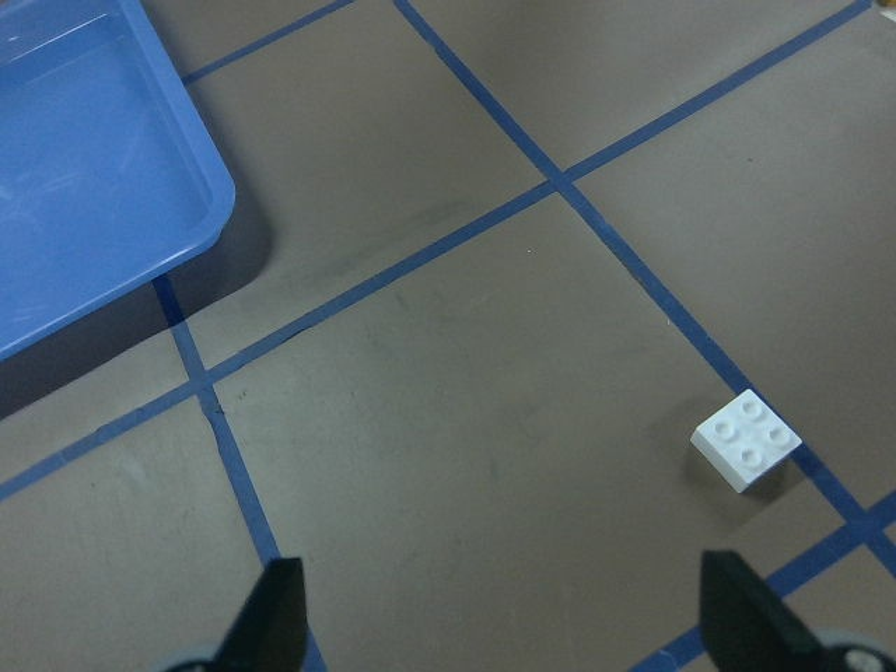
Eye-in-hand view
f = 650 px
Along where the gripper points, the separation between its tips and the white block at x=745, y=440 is 5.0 in.
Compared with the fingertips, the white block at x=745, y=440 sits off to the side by 4.6 in right.
